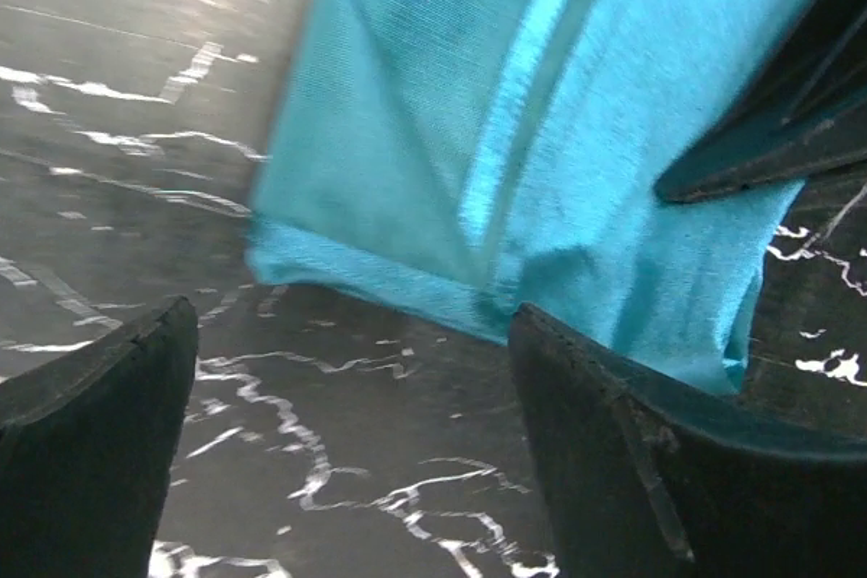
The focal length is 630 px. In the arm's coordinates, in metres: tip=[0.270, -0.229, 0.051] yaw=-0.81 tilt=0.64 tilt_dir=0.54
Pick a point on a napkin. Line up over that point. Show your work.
Napkin: pixel (512, 130)
Going straight down, the gripper lands at: (344, 296)
Error right in the image: about 0.051 m
Error up in the image: about 0.039 m
Image right, in the arm's axes = (cos(yaw), sin(yaw)) = (cos(-0.81), sin(-0.81)) = (0.689, -0.724)
Image up, in the arm's axes = (-sin(yaw), cos(yaw)) = (0.724, 0.689)
Move = error right * image right + error up * image up = 0.051 * (0.689, -0.724) + 0.039 * (0.724, 0.689) = (0.063, -0.010) m
New position = tip + move = (0.270, -0.229) + (0.063, -0.010) = (0.333, -0.239) m
Length of the move = sqrt(0.063^2 + (-0.010)^2) = 0.064 m
Lined up before moving (within 0.02 m)? 0.064 >= 0.02, so no
